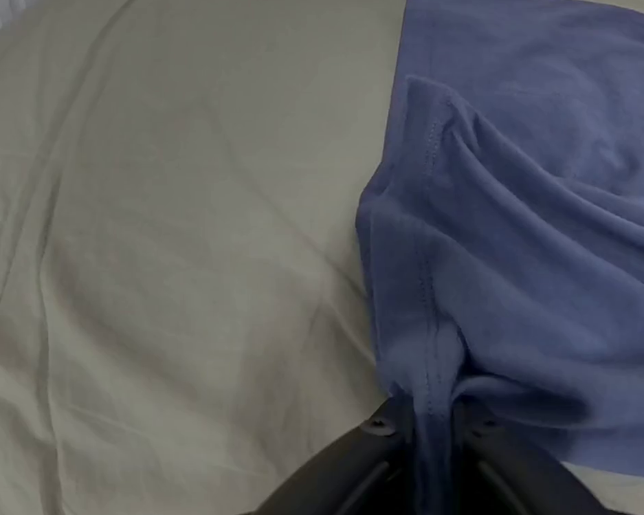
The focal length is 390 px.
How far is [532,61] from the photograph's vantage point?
0.191 metres

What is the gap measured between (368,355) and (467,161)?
9.1 cm

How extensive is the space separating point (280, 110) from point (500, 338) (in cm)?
15.5

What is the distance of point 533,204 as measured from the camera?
0.146 m

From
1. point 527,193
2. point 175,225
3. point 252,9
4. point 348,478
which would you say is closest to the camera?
point 348,478

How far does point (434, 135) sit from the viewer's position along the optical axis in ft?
0.555

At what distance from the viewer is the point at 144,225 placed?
17.9 centimetres

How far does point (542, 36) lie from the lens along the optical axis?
0.651 ft

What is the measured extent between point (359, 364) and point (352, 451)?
54 millimetres

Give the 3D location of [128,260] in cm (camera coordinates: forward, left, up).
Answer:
(17.2, 9.1, -0.2)

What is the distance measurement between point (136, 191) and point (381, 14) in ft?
0.625

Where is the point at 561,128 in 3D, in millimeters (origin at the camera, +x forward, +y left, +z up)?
(163, -118, 66)

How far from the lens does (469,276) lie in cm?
13.5

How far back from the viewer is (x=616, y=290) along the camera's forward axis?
0.396ft

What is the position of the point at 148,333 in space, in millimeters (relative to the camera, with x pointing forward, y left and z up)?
(153, 73, -31)

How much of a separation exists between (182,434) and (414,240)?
0.377 feet

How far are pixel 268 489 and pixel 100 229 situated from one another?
0.478 ft

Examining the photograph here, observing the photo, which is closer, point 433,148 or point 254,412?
point 254,412

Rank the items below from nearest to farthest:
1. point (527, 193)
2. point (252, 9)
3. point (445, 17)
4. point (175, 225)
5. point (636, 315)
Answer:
point (636, 315) < point (527, 193) < point (175, 225) < point (445, 17) < point (252, 9)

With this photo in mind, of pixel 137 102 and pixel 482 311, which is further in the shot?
pixel 137 102

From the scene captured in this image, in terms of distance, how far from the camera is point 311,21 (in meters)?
0.240

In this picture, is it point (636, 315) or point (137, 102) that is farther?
point (137, 102)

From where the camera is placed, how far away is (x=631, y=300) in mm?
118
